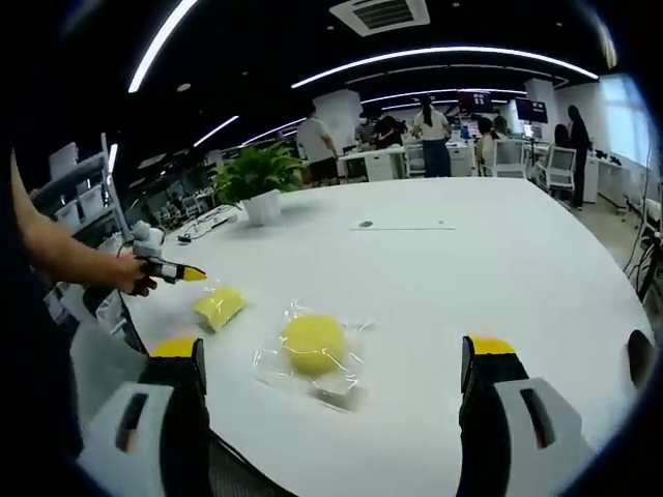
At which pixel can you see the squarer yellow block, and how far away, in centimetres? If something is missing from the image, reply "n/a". (220, 305), 34.5 cm
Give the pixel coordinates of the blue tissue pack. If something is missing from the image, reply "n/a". n/a
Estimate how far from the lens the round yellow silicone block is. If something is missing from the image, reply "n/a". 23.4 cm
